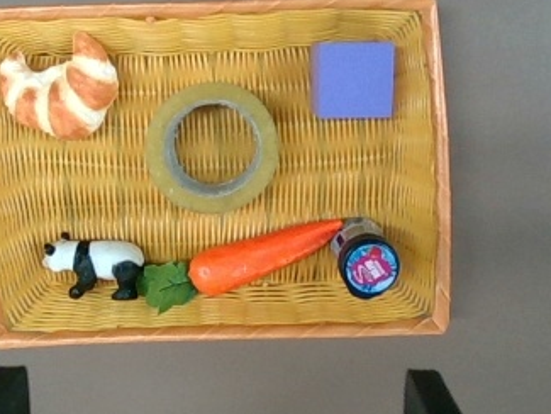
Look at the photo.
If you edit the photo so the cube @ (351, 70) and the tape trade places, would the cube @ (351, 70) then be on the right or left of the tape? left
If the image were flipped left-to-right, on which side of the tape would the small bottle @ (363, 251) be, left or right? left
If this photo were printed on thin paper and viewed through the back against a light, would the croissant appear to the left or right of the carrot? right
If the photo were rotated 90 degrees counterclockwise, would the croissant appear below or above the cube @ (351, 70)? below
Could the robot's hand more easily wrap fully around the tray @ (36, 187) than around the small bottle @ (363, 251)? no
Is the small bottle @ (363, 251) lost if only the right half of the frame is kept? no
